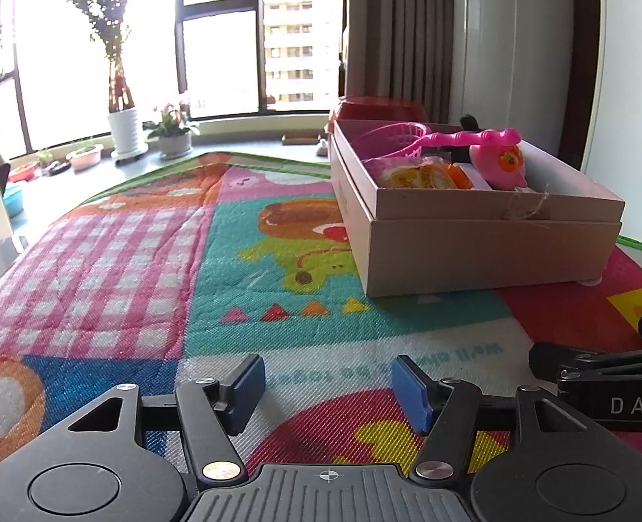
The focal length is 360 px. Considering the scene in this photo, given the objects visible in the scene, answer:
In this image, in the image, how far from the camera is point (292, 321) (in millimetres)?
197

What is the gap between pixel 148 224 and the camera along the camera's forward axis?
30.2 cm

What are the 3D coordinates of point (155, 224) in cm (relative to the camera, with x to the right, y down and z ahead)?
(-15.0, -3.5, 30.2)

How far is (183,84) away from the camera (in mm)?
2689

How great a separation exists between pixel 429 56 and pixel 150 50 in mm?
2667

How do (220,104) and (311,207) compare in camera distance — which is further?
(220,104)

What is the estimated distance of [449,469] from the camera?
0.058 meters

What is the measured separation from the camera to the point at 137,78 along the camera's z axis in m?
2.530

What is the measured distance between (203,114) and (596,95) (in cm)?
301.2

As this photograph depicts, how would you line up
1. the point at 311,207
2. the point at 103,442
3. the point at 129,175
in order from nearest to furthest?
the point at 103,442 < the point at 311,207 < the point at 129,175

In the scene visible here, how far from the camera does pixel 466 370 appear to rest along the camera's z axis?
0.163 m

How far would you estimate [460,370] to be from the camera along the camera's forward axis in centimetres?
16.3

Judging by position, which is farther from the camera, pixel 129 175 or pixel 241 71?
pixel 241 71

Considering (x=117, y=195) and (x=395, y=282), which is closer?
(x=395, y=282)

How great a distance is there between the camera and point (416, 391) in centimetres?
10.6

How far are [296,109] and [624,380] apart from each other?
311.4 centimetres

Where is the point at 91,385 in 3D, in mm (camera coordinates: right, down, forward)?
(-119, 63, 150)

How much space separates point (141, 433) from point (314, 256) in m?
0.192

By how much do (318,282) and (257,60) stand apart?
2.960 m

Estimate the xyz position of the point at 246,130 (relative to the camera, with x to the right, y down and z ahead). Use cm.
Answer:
(-62.5, -108.9, 283.5)

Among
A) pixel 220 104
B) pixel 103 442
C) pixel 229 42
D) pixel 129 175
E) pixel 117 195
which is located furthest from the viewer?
pixel 220 104

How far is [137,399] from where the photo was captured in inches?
3.14

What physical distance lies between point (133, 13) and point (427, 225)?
135.09 inches
